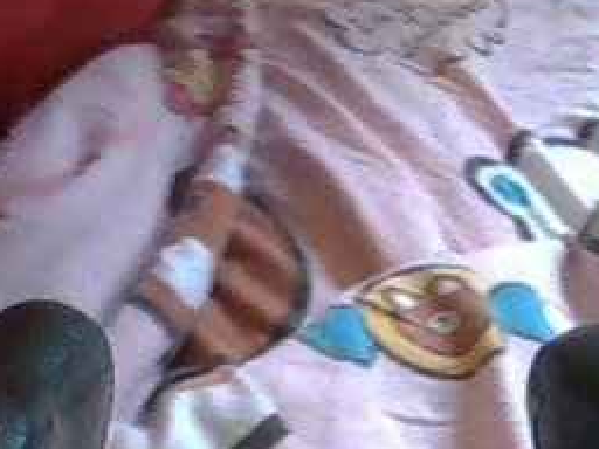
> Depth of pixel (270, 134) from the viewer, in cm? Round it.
62 centimetres.
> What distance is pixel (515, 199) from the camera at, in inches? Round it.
24 inches.
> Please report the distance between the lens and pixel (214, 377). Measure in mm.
372 millimetres.
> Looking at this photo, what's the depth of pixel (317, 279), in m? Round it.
0.52 metres.
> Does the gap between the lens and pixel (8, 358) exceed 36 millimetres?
Yep.
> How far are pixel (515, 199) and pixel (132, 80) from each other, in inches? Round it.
10 inches.
